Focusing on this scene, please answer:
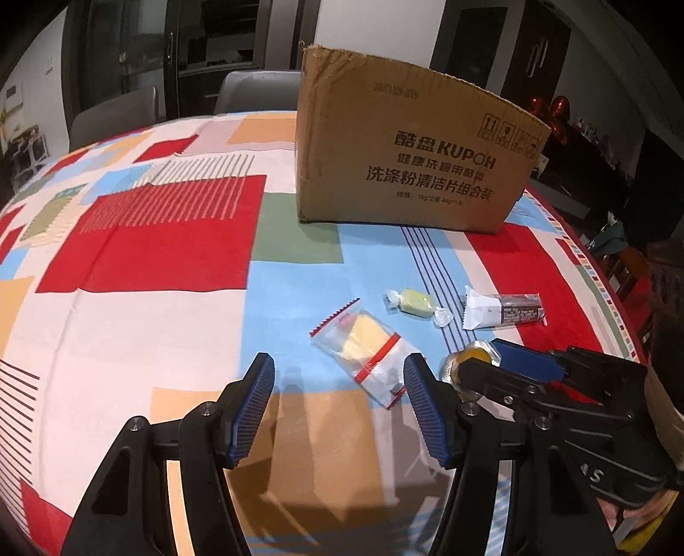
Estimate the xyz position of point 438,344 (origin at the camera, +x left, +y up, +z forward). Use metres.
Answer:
(-0.069, -0.037, 0.169)

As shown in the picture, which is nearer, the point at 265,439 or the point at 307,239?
the point at 265,439

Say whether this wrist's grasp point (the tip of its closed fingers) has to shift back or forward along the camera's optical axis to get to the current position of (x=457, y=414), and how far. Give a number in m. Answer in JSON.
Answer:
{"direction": "back", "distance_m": 0.057}

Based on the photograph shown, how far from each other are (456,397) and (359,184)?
0.576 feet

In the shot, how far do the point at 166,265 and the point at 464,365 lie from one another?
8.82 inches

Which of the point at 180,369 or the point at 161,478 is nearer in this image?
the point at 161,478

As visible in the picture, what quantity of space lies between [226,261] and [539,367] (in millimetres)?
234

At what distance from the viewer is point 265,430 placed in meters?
0.120

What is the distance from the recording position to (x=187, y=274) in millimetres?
175

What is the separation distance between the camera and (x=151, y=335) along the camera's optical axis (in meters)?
0.139

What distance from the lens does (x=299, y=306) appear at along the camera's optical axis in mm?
173

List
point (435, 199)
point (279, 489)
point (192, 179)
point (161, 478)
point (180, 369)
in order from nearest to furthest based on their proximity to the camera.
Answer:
point (161, 478)
point (279, 489)
point (180, 369)
point (435, 199)
point (192, 179)

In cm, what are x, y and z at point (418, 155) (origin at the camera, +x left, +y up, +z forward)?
(-6.4, 10.9, 18.4)

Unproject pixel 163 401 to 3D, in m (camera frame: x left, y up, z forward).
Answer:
(0.100, -0.063, 0.116)

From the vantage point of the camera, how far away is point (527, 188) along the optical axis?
0.452 metres

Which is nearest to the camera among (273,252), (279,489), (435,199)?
(279,489)

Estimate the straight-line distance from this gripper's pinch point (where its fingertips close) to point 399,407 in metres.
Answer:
0.049

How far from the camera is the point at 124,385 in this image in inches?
4.50

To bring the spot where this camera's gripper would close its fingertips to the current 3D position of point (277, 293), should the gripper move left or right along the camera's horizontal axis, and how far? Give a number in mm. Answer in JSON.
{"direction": "left", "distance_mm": 42}

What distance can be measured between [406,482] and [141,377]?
0.539ft

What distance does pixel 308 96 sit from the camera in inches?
5.60

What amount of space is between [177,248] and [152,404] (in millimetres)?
130

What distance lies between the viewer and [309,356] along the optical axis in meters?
0.151

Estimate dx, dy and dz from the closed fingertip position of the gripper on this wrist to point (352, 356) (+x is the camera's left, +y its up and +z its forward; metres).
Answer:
(-0.008, -0.003, 0.017)

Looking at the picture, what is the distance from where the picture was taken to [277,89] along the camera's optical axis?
0.509 metres

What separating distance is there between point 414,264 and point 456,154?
104 millimetres
